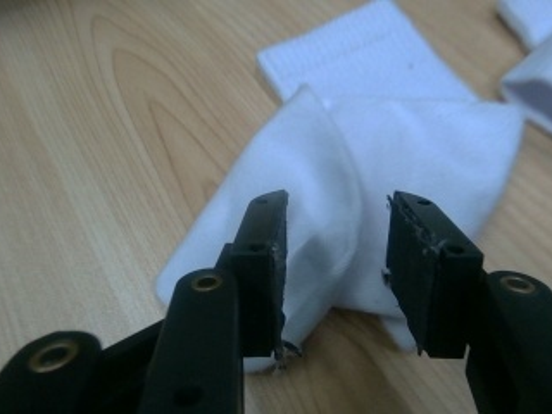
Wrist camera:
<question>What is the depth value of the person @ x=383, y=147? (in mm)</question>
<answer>125 mm</answer>
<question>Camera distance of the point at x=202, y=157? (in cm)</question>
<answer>15.2 cm</answer>
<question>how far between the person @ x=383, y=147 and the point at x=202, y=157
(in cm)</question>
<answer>7.1 cm</answer>
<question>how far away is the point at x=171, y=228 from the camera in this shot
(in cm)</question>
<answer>14.0 cm</answer>
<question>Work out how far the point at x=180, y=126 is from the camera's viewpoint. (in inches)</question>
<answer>6.3 in</answer>
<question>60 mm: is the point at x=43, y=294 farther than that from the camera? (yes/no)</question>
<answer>yes</answer>
